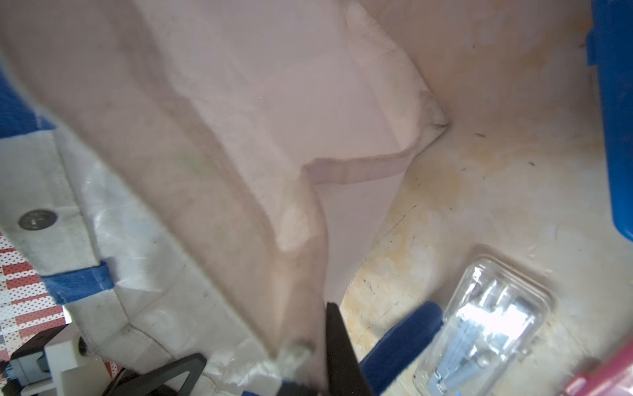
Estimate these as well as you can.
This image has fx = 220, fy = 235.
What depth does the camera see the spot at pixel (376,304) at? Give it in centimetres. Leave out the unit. 25.5
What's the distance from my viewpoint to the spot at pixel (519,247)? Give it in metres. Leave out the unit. 0.144
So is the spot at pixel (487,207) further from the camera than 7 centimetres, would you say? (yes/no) yes
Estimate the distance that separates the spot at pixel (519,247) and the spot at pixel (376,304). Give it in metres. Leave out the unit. 0.153
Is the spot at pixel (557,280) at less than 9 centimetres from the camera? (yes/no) no
